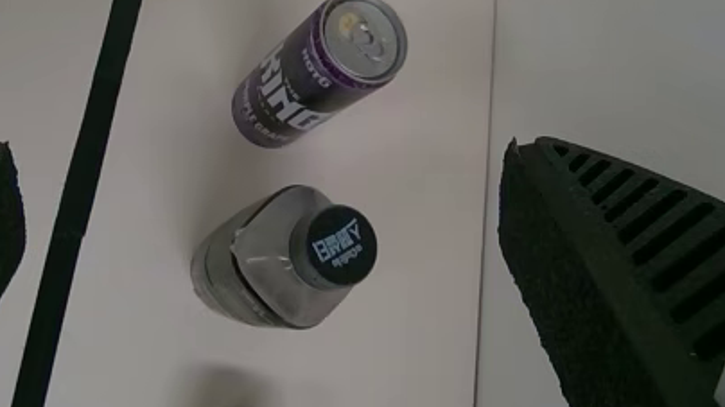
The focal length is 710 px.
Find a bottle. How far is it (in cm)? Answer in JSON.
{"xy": [280, 264], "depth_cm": 35.0}
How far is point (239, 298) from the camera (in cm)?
38.1
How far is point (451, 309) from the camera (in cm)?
53.7
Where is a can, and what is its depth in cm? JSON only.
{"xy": [343, 52], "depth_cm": 38.1}
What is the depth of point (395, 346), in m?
0.51
